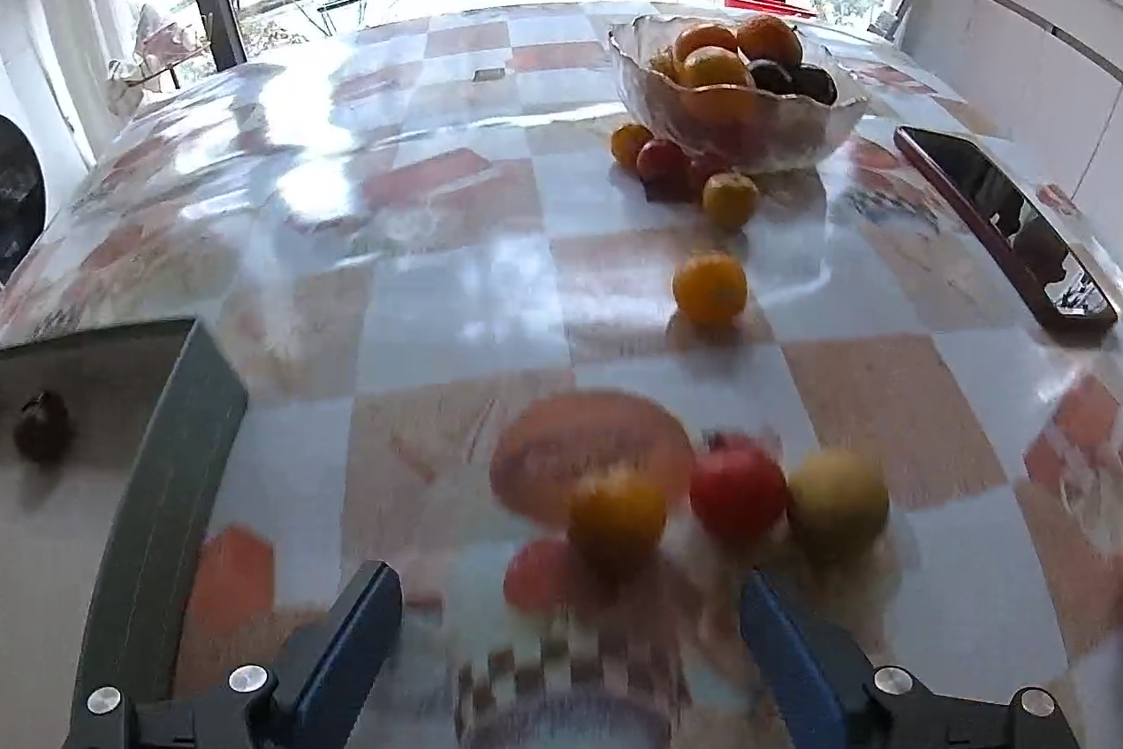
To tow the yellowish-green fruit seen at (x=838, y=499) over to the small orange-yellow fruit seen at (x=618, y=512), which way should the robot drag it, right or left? Left.
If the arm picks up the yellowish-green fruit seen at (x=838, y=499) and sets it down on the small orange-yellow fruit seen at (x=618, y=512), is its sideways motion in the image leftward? Yes.
